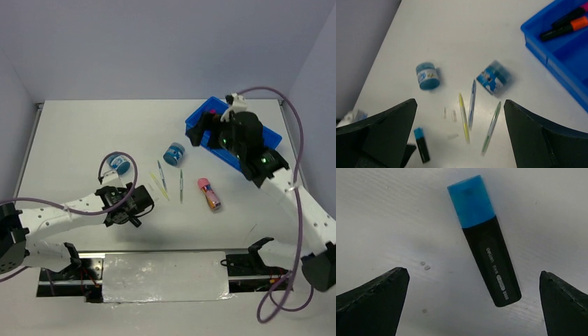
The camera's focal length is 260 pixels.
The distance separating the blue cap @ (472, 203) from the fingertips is 2.4 in.
